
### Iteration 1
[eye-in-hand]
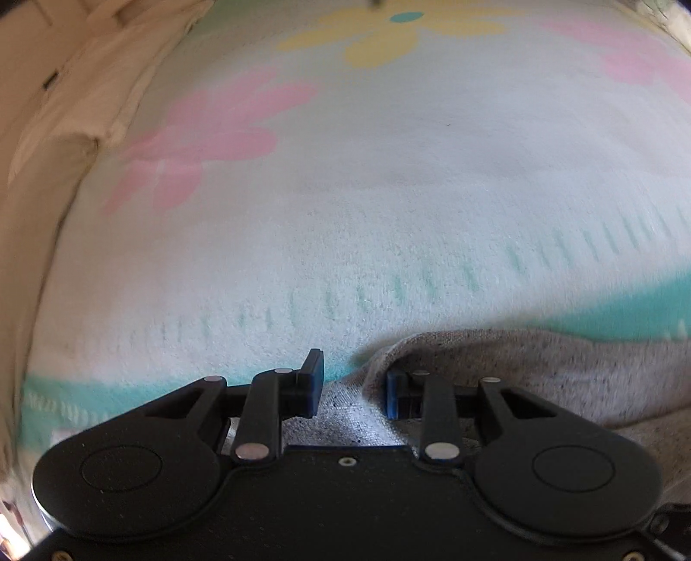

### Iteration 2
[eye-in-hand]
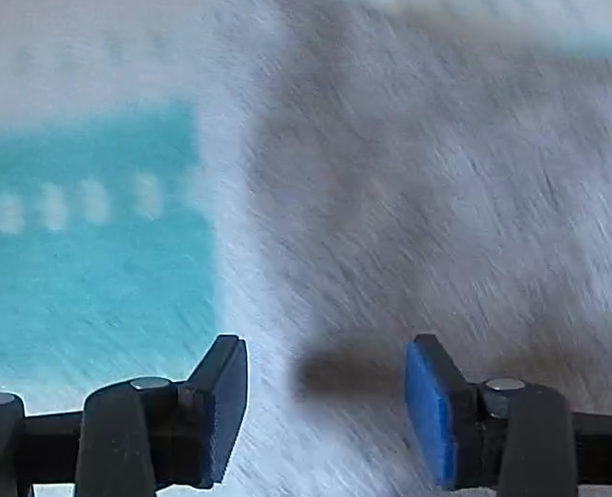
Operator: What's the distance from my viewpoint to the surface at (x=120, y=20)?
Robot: 28.4 cm or so.
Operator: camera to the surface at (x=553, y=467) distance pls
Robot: 7.8 cm or so.
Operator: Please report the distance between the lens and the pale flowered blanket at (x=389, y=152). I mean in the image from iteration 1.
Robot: The pale flowered blanket at (x=389, y=152) sits about 25.0 cm away.
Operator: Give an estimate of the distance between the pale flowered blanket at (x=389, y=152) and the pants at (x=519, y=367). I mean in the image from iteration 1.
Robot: Approximately 19.3 cm.
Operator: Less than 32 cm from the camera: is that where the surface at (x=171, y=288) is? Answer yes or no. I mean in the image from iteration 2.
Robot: Yes
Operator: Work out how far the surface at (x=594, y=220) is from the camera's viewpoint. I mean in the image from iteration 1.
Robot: Somewhere near 17.6 cm.
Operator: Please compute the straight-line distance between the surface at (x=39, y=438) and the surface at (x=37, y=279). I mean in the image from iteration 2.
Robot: They're about 14.4 cm apart.
